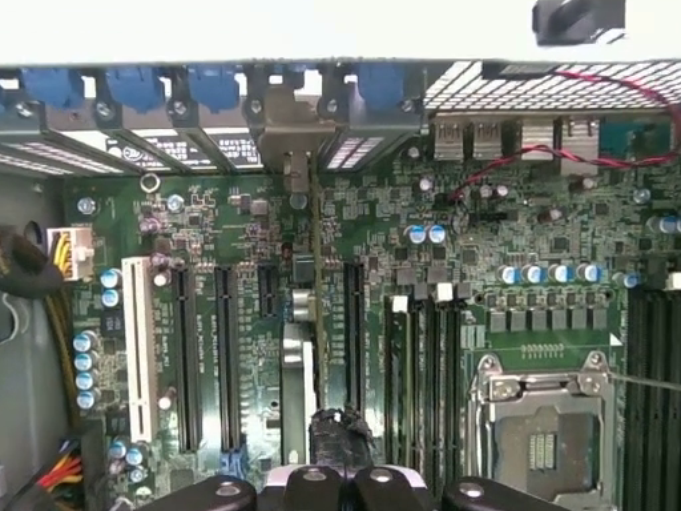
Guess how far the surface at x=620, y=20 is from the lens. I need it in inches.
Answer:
4.3
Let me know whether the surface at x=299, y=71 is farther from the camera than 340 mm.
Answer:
no
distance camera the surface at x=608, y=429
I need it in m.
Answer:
0.270
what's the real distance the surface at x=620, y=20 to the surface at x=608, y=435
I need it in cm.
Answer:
22.9
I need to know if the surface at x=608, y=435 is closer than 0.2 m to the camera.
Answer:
no
